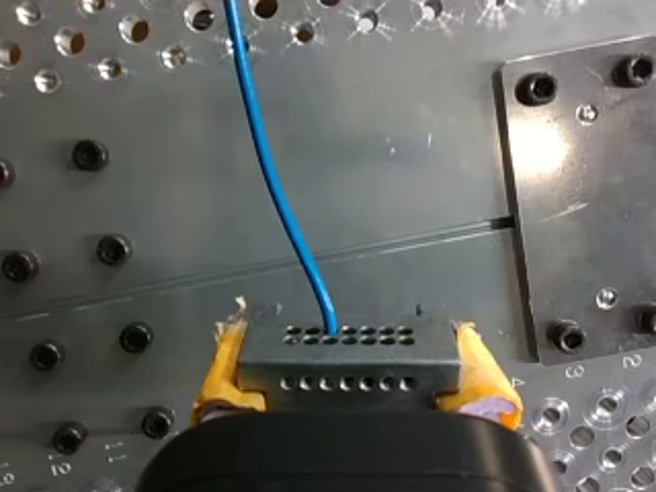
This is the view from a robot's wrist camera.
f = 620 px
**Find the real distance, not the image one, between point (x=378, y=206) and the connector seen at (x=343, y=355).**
96 millimetres

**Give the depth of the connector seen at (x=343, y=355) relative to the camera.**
112 millimetres

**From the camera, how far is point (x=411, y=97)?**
196 millimetres

